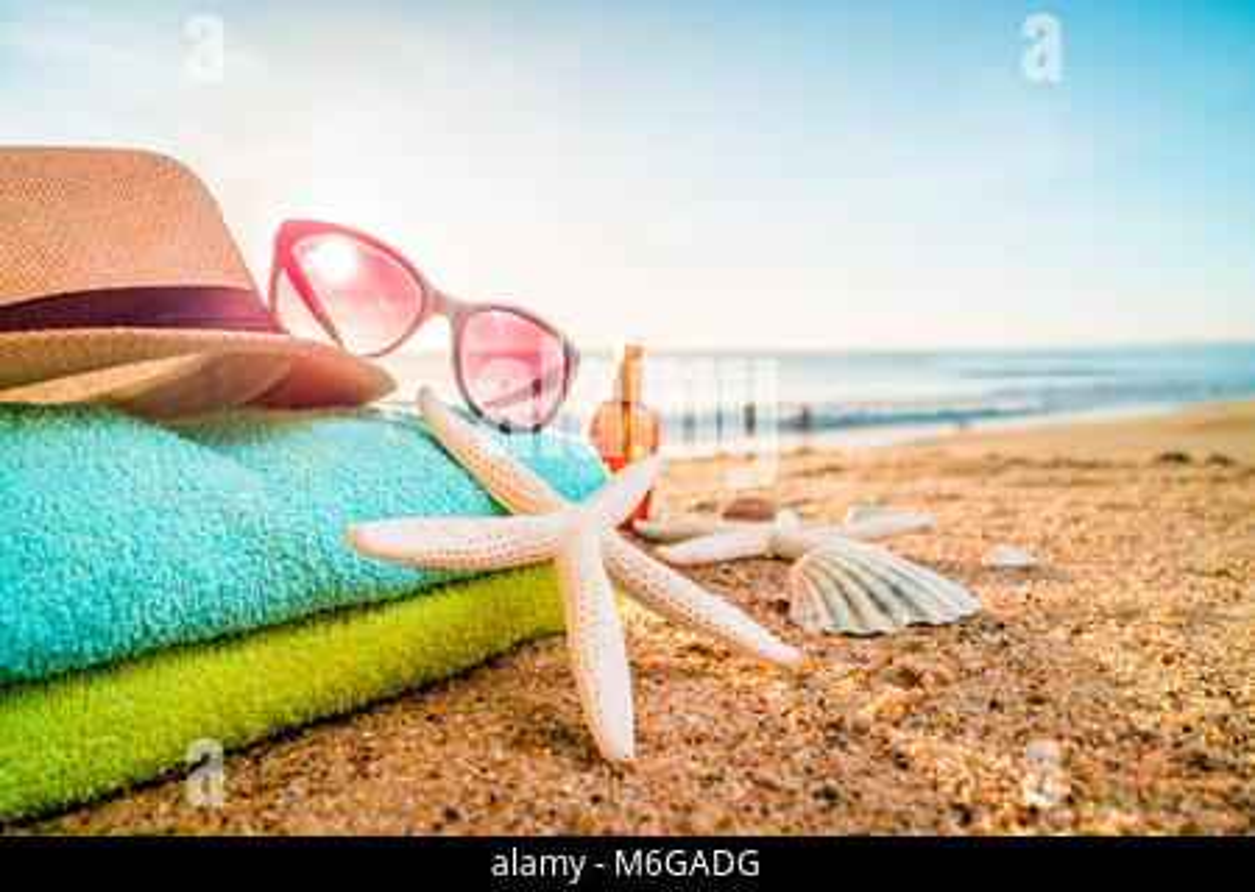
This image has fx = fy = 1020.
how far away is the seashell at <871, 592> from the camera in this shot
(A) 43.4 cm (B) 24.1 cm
A
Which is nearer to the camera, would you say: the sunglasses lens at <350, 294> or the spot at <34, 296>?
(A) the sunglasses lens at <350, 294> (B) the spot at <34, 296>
B
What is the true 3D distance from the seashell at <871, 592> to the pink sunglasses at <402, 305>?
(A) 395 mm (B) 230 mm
B
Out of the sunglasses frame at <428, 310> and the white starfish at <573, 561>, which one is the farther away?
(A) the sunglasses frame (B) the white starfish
A
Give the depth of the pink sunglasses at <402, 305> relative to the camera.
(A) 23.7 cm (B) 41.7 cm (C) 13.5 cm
B
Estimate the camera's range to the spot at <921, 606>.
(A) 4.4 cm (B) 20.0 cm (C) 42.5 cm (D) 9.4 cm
C
